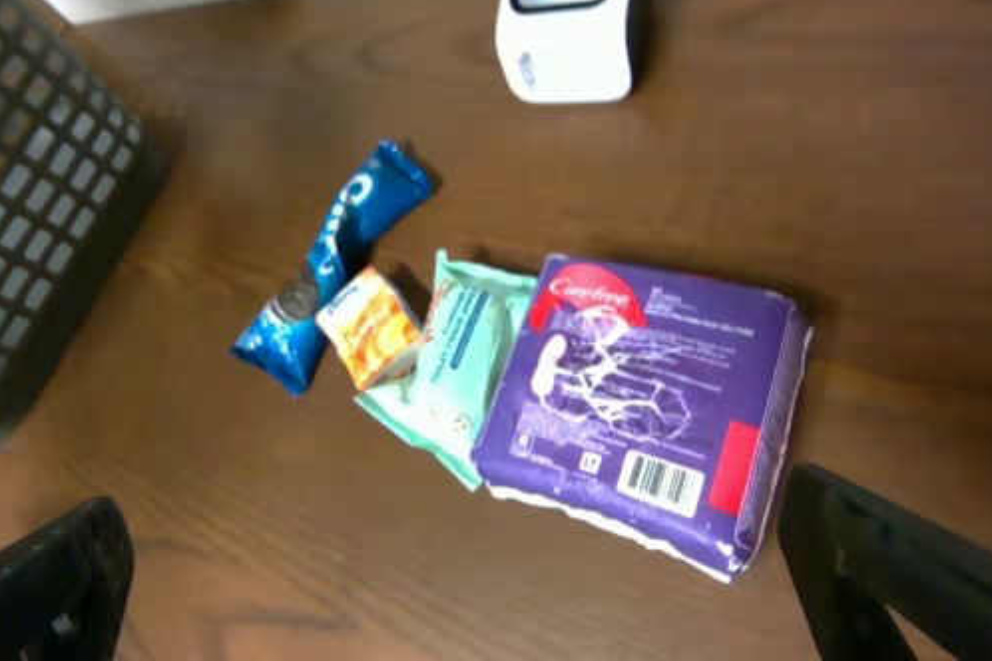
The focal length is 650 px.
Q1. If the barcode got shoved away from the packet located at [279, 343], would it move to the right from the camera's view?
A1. yes

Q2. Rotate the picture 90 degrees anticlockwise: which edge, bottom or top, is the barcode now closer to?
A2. top

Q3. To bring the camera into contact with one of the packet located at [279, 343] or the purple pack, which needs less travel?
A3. the purple pack

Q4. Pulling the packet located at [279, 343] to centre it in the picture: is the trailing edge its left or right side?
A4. left

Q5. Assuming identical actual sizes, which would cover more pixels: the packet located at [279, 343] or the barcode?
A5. the barcode

